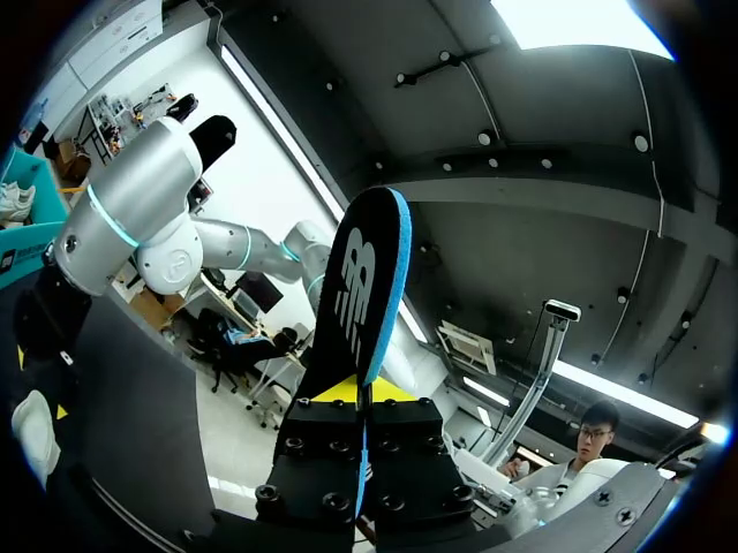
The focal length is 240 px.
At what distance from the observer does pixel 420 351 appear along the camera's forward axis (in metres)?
4.935

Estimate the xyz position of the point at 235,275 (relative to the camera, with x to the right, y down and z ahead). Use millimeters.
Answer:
(-1656, -86, 2764)

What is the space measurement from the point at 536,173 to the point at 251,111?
3.254m

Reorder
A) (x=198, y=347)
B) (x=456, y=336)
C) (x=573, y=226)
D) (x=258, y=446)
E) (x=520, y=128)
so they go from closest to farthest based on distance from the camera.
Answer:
(x=520, y=128) < (x=573, y=226) < (x=258, y=446) < (x=198, y=347) < (x=456, y=336)

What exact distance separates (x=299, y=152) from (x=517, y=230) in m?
2.662

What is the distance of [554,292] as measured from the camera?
2224 mm

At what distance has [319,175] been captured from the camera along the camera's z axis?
9.043 ft

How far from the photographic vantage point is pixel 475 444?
15.049 feet

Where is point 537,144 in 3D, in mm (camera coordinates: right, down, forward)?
(1403, -1136, 1393)

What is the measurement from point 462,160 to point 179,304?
10.062 ft

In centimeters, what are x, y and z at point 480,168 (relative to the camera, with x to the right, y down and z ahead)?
(99.0, -99.9, 180.4)

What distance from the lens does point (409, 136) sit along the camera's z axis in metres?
2.382

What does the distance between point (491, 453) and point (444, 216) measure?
2948 mm

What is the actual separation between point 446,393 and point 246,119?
21.978ft

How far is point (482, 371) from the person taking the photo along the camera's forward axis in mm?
3797

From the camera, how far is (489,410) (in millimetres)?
4775

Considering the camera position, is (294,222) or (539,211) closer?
(539,211)

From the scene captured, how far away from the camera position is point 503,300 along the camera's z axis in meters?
3.077

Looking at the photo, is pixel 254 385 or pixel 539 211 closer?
pixel 539 211

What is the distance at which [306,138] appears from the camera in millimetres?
2542

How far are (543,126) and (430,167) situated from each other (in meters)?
1.336

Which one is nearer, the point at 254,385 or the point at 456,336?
the point at 254,385

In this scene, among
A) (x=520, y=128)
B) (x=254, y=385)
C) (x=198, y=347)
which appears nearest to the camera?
(x=520, y=128)
